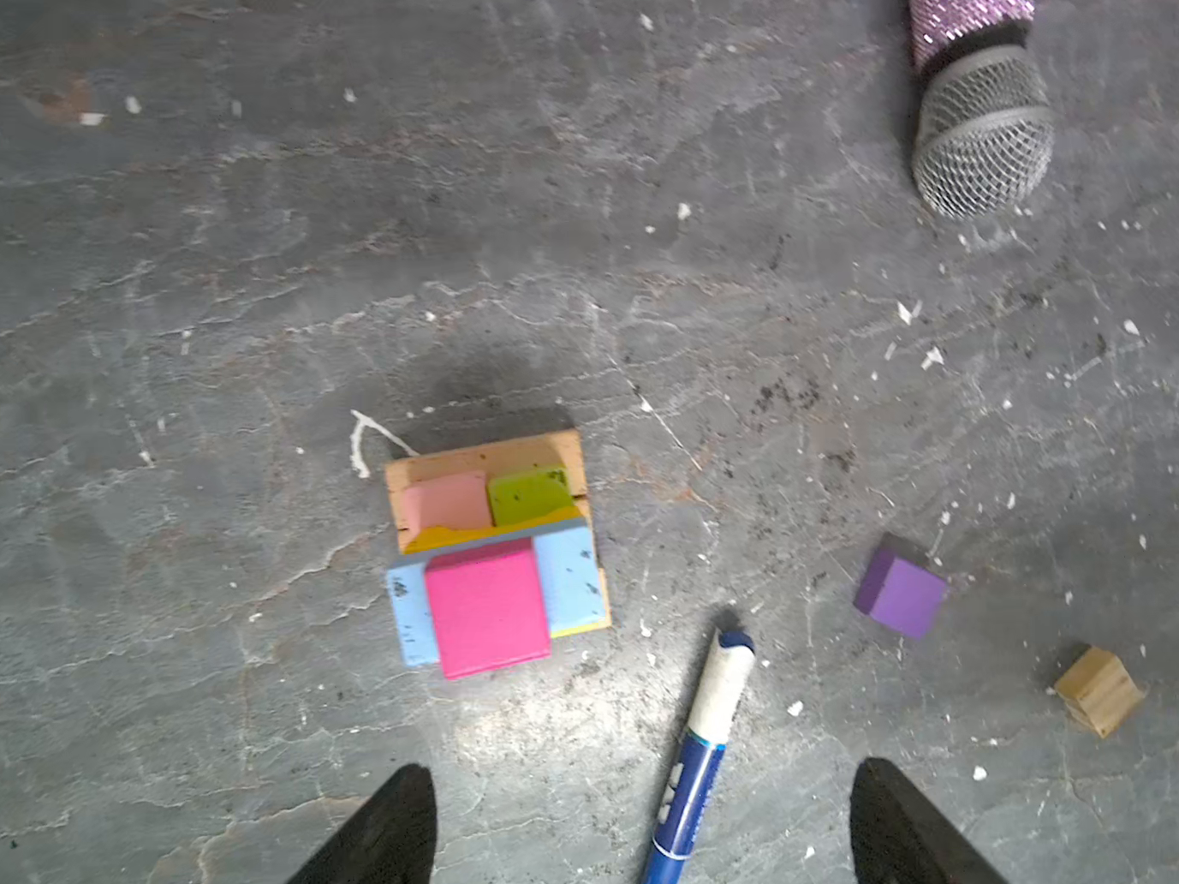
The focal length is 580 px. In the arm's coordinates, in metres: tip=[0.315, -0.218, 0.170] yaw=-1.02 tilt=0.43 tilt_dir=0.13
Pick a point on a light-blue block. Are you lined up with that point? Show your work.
Light-blue block: pixel (563, 544)
Where the gripper would land: (589, 627)
Error right in the image ~ -0.008 m
Error up in the image ~ 0.025 m
Image right, in the arm's axes = (cos(yaw), sin(yaw)) = (cos(-1.02), sin(-1.02)) = (0.523, -0.852)
Image up, in the arm's axes = (-sin(yaw), cos(yaw)) = (0.852, 0.523)
Move = error right * image right + error up * image up = -0.008 * (0.523, -0.852) + 0.025 * (0.852, 0.523) = (0.017, 0.020) m
New position = tip + move = (0.315, -0.218) + (0.017, 0.020) = (0.332, -0.198) m
Distance to move = sqrt(0.017**2 + 0.020**2) = 0.026 m
Lined up (within 0.02 m)? 0.026 >= 0.02, so no
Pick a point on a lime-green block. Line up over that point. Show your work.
Lime-green block: pixel (523, 493)
Where the gripper would land: (589, 627)
Error right in the image ~ -0.020 m
Error up in the image ~ 0.035 m
Image right, in the arm's axes = (cos(yaw), sin(yaw)) = (cos(-1.02), sin(-1.02)) = (0.523, -0.852)
Image up, in the arm's axes = (-sin(yaw), cos(yaw)) = (0.852, 0.523)
Move = error right * image right + error up * image up = -0.020 * (0.523, -0.852) + 0.035 * (0.852, 0.523) = (0.019, 0.035) m
New position = tip + move = (0.315, -0.218) + (0.019, 0.035) = (0.334, -0.183) m
Distance to move = sqrt(0.019**2 + 0.035**2) = 0.040 m
Already lined up (within 0.02 m)? 0.040 >= 0.02, so no
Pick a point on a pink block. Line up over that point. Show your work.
Pink block: pixel (484, 587)
Where the gripper would land: (589, 627)
Error right in the image ~ -0.030 m
Error up in the image ~ 0.017 m
Image right, in the arm's axes = (cos(yaw), sin(yaw)) = (cos(-1.02), sin(-1.02)) = (0.523, -0.852)
Image up, in the arm's axes = (-sin(yaw), cos(yaw)) = (0.852, 0.523)
Move = error right * image right + error up * image up = -0.030 * (0.523, -0.852) + 0.017 * (0.852, 0.523) = (-0.001, 0.034) m
New position = tip + move = (0.315, -0.218) + (-0.001, 0.034) = (0.314, -0.184) m
Distance to move = sqrt((-0.001)**2 + 0.034**2) = 0.034 m
Already lined up (within 0.02 m)? 0.034 >= 0.02, so no
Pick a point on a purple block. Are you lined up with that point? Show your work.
Purple block: pixel (900, 594)
Where the gripper would land: (589, 627)
Error right in the image ~ 0.148 m
Error up in the image ~ -0.015 m (measured parallel to the ground, though from here the point appears above the landing spot)
Image right, in the arm's axes = (cos(yaw), sin(yaw)) = (cos(-1.02), sin(-1.02)) = (0.523, -0.852)
Image up, in the arm's axes = (-sin(yaw), cos(yaw)) = (0.852, 0.523)
Move = error right * image right + error up * image up = 0.148 * (0.523, -0.852) + (-0.015) * (0.852, 0.523) = (0.065, -0.134) m
New position = tip + move = (0.315, -0.218) + (0.065, -0.134) = (0.380, -0.352) m
Distance to move = sqrt(0.065**2 + (-0.134)**2) = 0.149 m
Lined up (within 0.02 m)? 0.149 >= 0.02, so no
